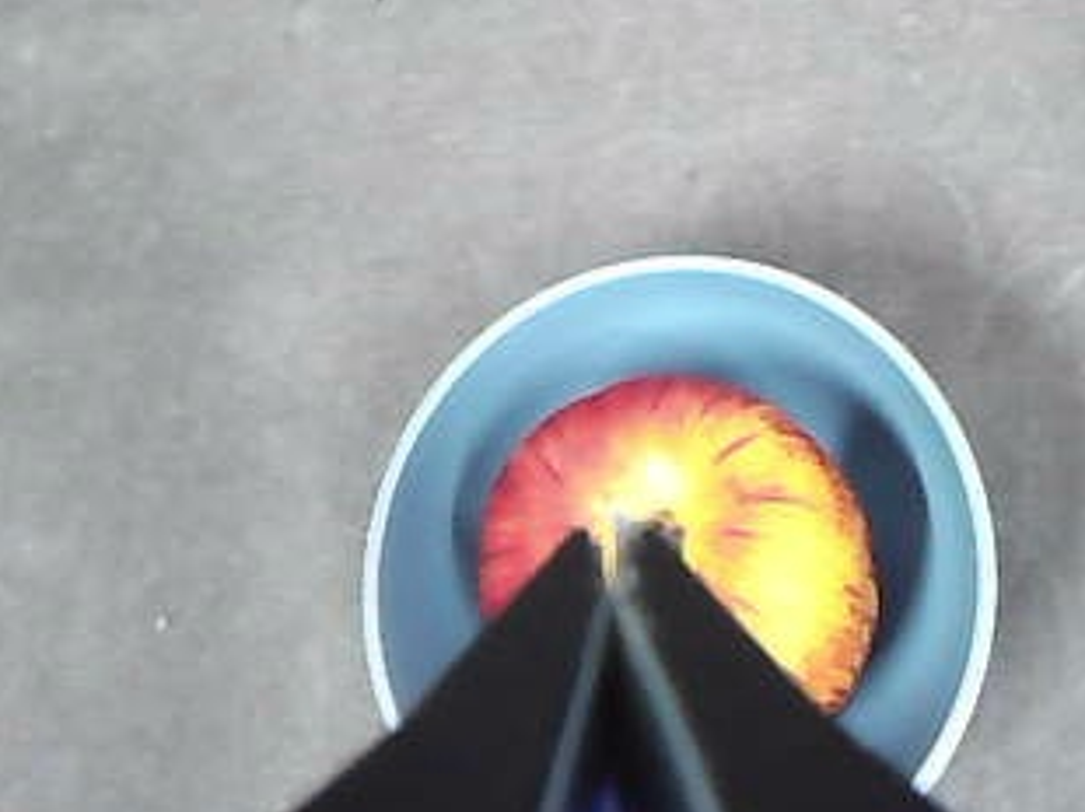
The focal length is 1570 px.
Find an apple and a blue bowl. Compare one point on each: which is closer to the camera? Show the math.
Apple: at (687, 453), depth ≈ 28.6 cm
Blue bowl: at (768, 330), depth ≈ 31.7 cm
Comparison: 28.6 < 31.7
Closer: apple
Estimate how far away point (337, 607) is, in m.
0.37
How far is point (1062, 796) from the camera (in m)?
0.31
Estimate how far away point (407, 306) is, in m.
0.39
